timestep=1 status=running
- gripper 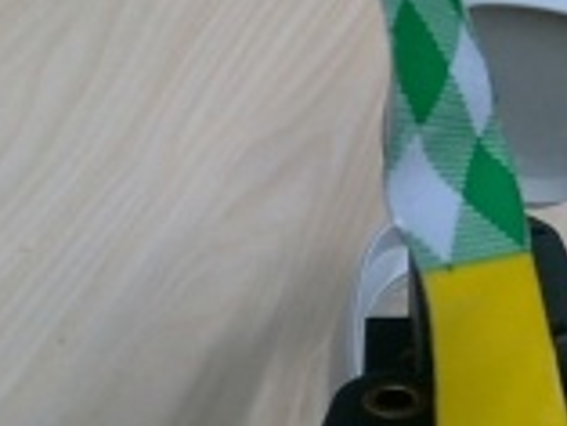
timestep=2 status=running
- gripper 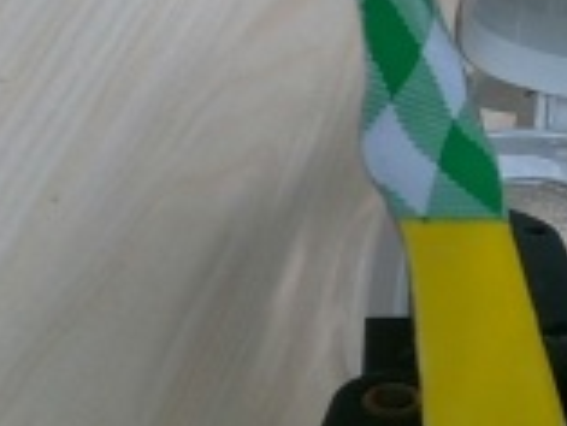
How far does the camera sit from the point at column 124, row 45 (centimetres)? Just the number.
28.0
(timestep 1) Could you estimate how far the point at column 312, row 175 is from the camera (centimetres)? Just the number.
36.9
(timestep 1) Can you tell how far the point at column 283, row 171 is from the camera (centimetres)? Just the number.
36.9
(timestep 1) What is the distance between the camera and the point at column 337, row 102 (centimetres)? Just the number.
39.3
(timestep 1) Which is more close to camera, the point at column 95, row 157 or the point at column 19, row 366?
point at column 19, row 366
